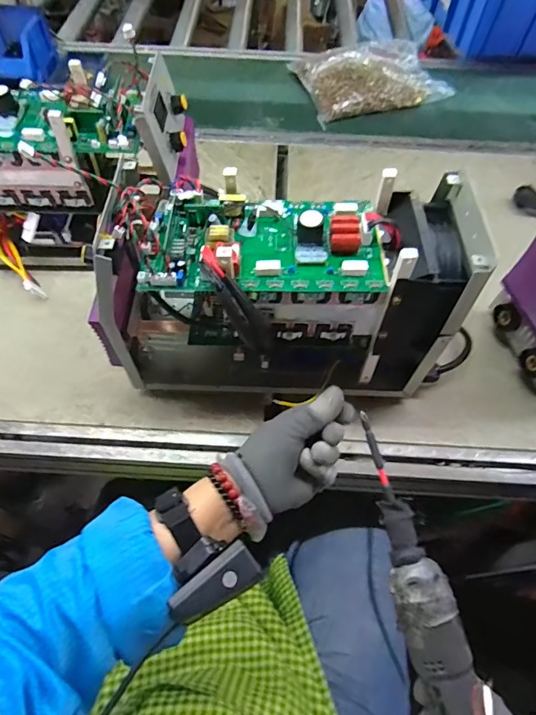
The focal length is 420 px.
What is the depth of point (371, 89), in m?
0.869
